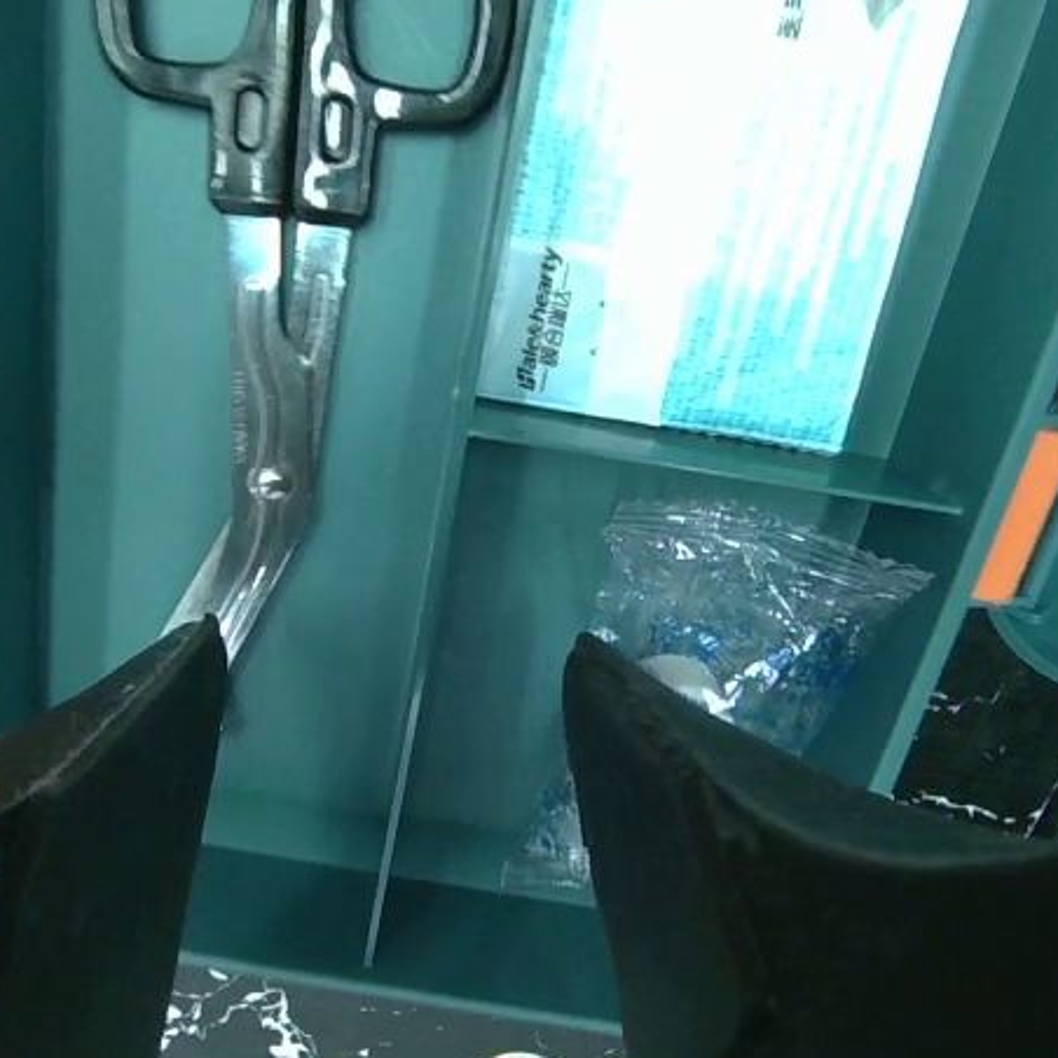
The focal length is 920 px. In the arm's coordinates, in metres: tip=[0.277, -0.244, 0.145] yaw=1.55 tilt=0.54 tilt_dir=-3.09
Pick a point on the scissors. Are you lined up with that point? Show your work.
Scissors: at (293, 108)
Where the gripper would land: (394, 603)
Offset right in the image ≈ -0.016 m
Offset up in the image ≈ 0.082 m
Image right, in the arm's axes = (cos(yaw), sin(yaw)) = (cos(1.55), sin(1.55)) = (0.021, 1.000)
Image up, in the arm's axes = (-sin(yaw), cos(yaw)) = (-1.000, 0.021)
Move = offset right * image right + offset up * image up = -0.016 * (0.021, 1.000) + 0.082 * (-1.000, 0.021) = (-0.082, -0.014) m
New position = tip + move = (0.277, -0.244) + (-0.082, -0.014) = (0.195, -0.258) m
Distance to move = sqrt((-0.082)^2 + (-0.014)^2) = 0.083 m
Lined up (within 0.02 m)? 0.083 >= 0.02, so no
